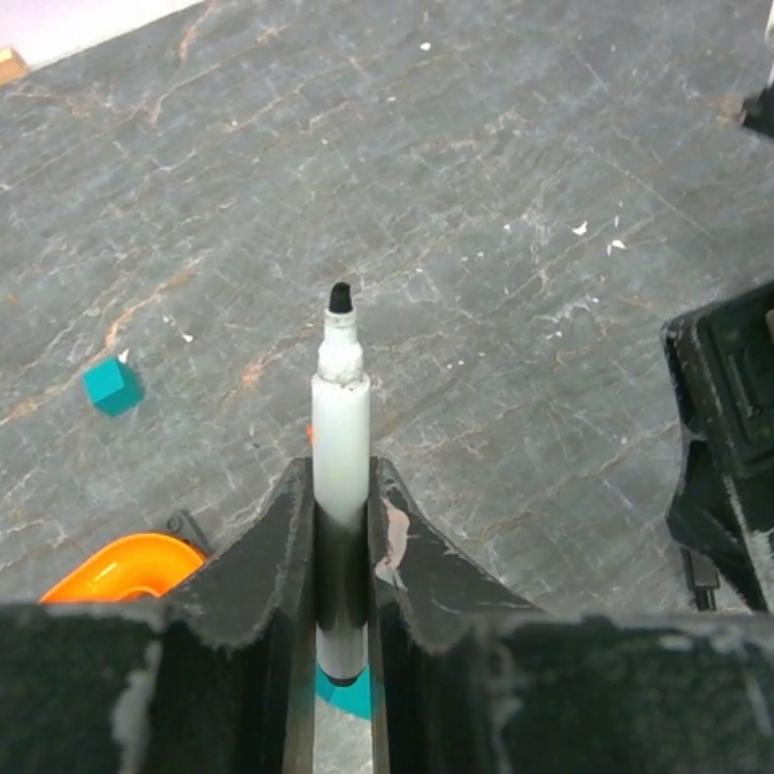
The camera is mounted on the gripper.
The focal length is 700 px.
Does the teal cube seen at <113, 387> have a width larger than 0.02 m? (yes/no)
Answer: yes
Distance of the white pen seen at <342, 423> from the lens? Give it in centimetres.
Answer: Looks like 11.3 cm.
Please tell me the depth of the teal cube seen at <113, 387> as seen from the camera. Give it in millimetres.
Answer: The teal cube seen at <113, 387> sits about 441 mm away.
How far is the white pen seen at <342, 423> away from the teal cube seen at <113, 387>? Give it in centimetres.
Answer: I'd say 36.1 cm.
